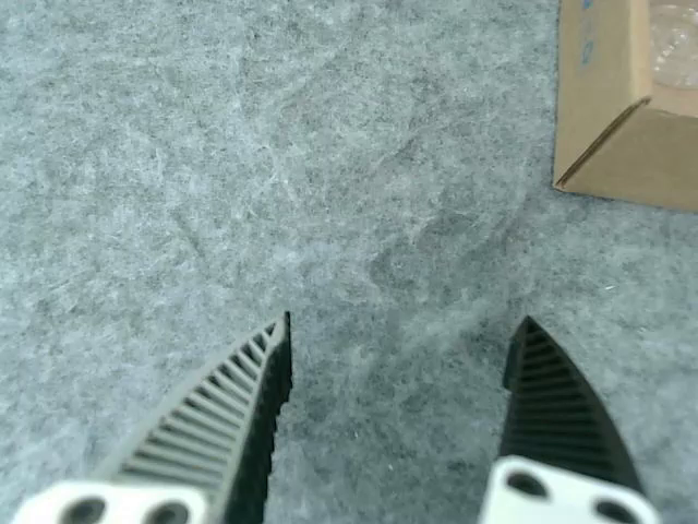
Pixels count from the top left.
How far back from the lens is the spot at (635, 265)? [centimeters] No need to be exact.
It's roughly 16 centimeters from the lens.
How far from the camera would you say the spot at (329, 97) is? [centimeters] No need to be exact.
Maybe 18 centimeters.
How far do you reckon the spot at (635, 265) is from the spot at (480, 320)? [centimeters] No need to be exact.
About 5 centimeters.
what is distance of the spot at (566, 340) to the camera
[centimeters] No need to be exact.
I'd say 16 centimeters.
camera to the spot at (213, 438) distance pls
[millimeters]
Maybe 89 millimeters.
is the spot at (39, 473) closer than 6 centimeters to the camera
No.
